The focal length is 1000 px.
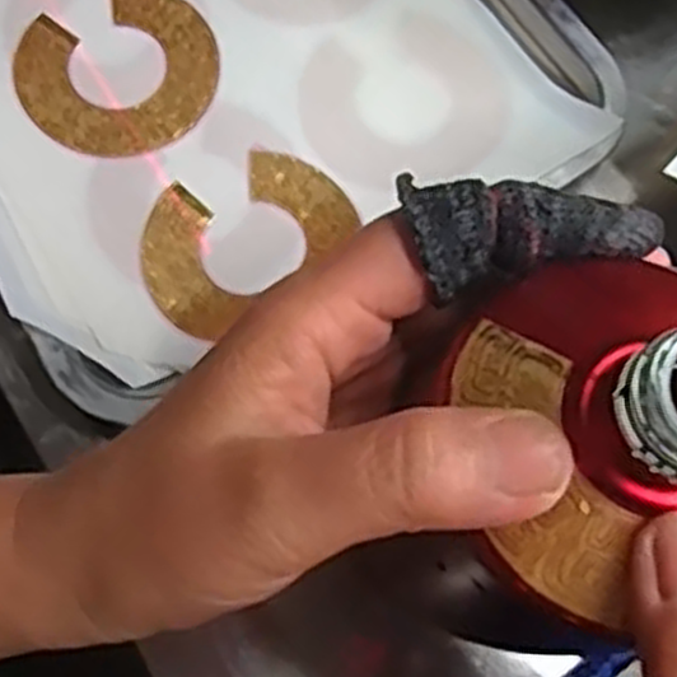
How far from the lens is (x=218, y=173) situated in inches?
15.73

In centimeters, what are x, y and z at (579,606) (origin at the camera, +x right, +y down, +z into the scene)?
(4.5, 5.0, 20.0)

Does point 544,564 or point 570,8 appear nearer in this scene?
point 544,564

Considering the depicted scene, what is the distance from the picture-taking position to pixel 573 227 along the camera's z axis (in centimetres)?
22.1

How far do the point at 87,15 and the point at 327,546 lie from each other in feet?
0.990

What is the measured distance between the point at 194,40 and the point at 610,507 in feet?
0.956

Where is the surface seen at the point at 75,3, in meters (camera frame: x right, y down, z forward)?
(-0.114, -0.146, 0.416)

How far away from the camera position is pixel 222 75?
41.0 centimetres

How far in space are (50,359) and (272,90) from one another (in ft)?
0.476

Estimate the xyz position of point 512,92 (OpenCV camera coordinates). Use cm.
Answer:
(7.1, -10.2, 41.2)

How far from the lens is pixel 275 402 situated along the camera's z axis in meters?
0.218

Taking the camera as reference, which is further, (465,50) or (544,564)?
(465,50)

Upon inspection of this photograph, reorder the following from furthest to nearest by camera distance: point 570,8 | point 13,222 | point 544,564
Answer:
1. point 570,8
2. point 13,222
3. point 544,564

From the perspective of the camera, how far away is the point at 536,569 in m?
0.201

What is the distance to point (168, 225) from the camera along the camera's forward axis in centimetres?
39.1

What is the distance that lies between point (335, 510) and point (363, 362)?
0.052 metres

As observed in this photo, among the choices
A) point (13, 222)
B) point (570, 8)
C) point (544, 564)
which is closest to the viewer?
point (544, 564)

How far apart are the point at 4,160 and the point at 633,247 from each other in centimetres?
25.5

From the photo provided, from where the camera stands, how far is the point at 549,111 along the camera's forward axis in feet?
1.335

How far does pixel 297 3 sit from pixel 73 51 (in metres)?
0.099

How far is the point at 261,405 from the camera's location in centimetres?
21.7

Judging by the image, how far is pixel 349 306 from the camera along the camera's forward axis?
0.723 ft
